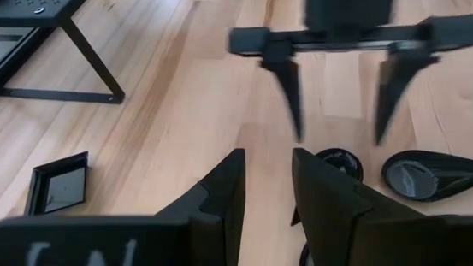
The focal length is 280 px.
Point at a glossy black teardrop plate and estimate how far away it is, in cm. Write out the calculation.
Pixel: (428, 175)
Endpoints: (442, 198), (448, 155)
Size in pixels = sqrt((448 - 442)^2 + (198 - 155)^2) = 43 px
Real size ≈ 4.0 cm
Depth = focal length * real size / size in pixels = 280 * 4.0 / 43 = 26.0 cm
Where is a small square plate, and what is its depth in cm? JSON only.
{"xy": [57, 183], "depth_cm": 30.3}
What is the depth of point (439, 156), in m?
0.26
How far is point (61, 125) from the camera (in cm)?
36.0
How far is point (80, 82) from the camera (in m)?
0.41
